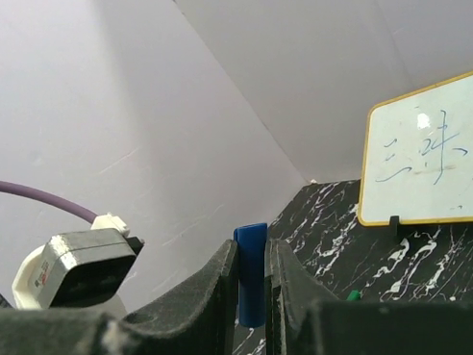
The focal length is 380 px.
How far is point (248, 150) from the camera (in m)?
0.897
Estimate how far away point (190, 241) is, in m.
0.812
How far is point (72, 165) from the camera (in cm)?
69.5
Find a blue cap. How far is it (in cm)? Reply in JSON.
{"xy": [250, 238], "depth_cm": 14.7}
